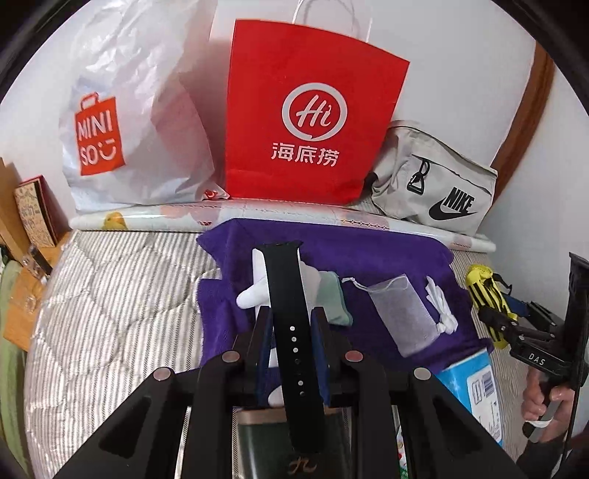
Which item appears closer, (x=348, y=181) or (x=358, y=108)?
(x=358, y=108)

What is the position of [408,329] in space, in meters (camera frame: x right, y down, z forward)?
(0.148, 0.092, 0.247)

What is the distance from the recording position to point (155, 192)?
0.25 meters

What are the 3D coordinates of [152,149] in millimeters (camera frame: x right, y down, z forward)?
(-158, -122, 202)

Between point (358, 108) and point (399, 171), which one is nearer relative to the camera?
point (358, 108)

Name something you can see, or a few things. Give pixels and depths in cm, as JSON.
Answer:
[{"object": "glossy red paper bag", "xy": [309, 122], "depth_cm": 25.8}, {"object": "fuzzy purple towel", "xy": [368, 254], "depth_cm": 30.7}, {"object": "striped quilted bed", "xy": [110, 306], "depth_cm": 20.2}, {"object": "smooth black rubbery watch strap", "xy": [289, 324], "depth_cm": 11.9}]

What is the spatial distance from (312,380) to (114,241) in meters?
0.32

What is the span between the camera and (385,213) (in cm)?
38.3

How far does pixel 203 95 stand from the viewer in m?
0.24

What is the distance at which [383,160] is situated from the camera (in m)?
0.35

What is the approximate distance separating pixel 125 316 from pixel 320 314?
0.23m

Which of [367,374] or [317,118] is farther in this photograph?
[317,118]

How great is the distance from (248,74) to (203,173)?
15.6 cm

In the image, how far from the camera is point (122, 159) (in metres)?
0.19

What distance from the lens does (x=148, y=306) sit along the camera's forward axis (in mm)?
217

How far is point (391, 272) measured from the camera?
30.3 cm

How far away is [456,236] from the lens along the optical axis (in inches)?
14.40

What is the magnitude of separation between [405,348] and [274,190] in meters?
0.29
